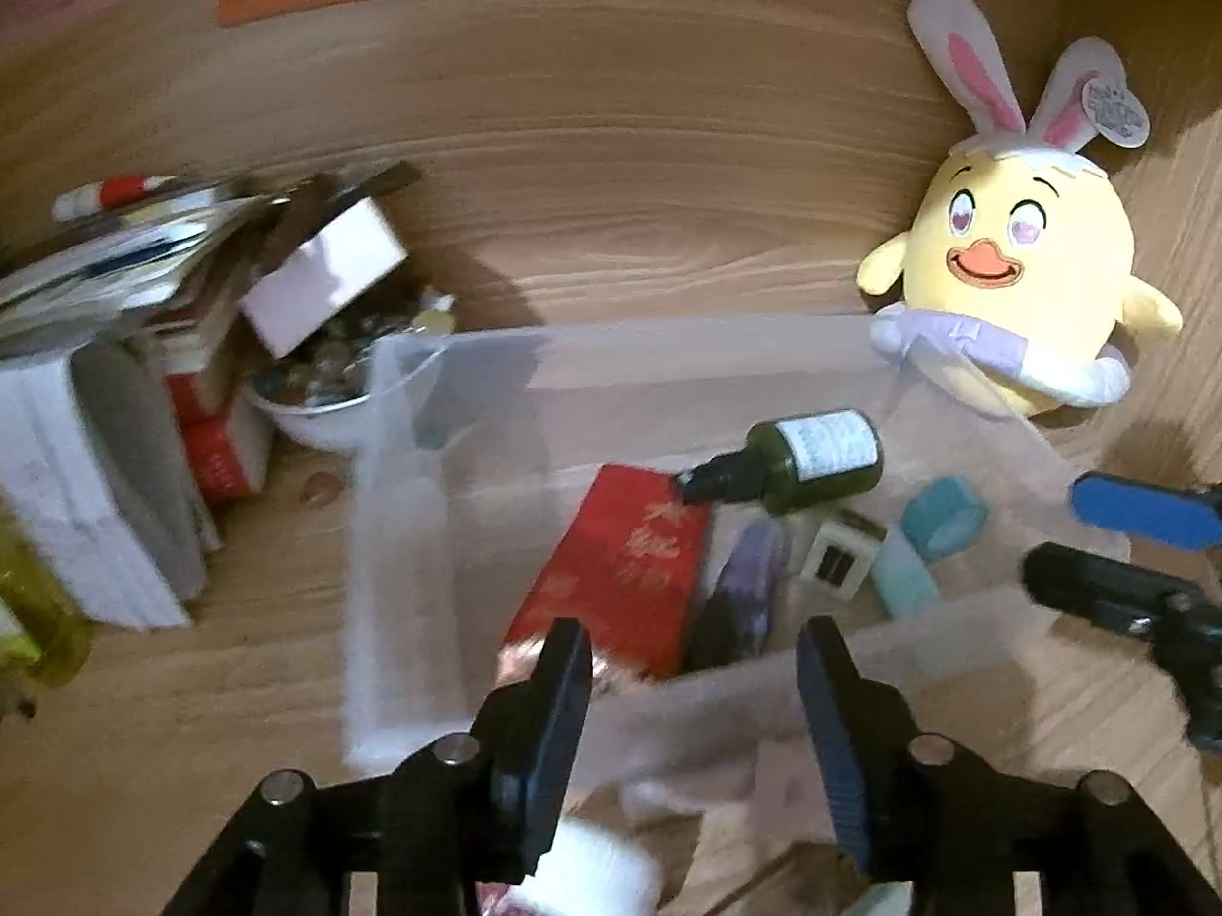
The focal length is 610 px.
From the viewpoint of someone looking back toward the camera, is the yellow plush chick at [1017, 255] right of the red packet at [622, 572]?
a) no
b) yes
a
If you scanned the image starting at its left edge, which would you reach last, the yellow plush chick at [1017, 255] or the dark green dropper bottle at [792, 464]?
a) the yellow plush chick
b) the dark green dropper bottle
a
